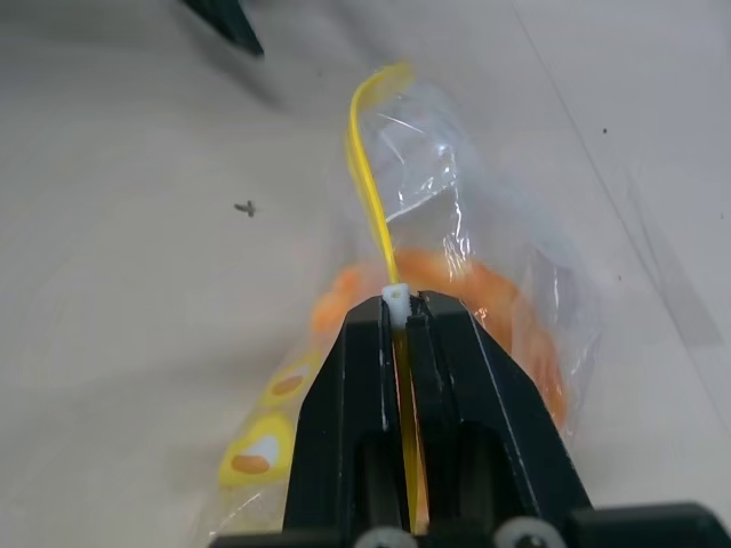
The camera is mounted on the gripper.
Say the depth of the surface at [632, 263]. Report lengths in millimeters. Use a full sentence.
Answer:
The distance from the camera to the surface at [632, 263] is 239 mm.
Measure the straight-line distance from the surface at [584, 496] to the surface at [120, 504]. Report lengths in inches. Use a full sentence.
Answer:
Measured in 3D, the distance from the surface at [584, 496] to the surface at [120, 504] is 4.8 in.
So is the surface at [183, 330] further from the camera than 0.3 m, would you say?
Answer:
no
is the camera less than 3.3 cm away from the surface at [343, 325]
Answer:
no
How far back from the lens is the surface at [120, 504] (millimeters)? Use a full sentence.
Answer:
From the lens, the surface at [120, 504] is about 124 mm away.
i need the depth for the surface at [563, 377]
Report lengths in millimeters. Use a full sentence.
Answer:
In camera coordinates, the surface at [563, 377] has a depth of 185 mm.
